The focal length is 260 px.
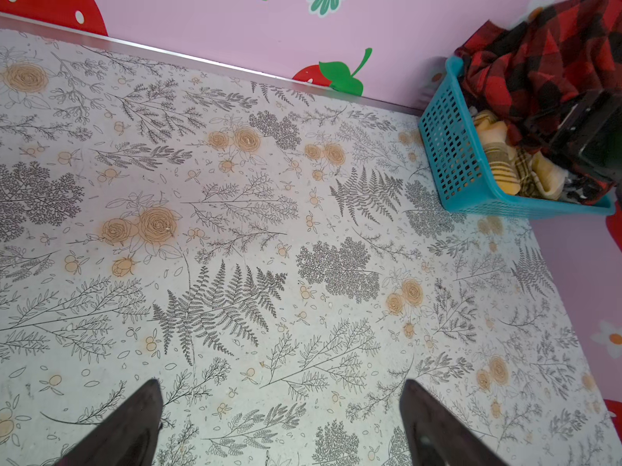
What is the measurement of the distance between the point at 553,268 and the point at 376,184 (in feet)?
1.40

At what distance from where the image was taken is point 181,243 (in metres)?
0.29

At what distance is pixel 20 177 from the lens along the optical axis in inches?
9.43

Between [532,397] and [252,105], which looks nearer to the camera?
[252,105]

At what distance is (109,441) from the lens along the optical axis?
0.194 feet

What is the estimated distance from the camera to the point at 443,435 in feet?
0.23

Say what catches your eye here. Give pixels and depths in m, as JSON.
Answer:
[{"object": "red-and-black check shirt", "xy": [550, 60], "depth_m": 0.411}, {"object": "mustard-yellow plaid shirt", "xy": [502, 165], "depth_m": 0.419}, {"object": "basket", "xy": [453, 161], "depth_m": 0.466}]

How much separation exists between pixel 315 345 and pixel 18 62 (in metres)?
0.47

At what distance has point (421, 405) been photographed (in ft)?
0.27

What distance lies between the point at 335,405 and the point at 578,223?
586 mm

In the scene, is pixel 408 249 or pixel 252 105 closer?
pixel 252 105

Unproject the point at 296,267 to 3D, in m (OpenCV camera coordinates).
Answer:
(-0.021, 0.043, 0.338)

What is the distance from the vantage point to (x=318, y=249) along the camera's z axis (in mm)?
362

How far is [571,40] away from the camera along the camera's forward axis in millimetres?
432

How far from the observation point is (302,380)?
29.4 cm

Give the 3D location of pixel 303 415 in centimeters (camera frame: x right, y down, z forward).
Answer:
(-0.9, 19.0, 28.2)

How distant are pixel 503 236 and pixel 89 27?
746 millimetres

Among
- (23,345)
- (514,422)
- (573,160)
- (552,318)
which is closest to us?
(23,345)
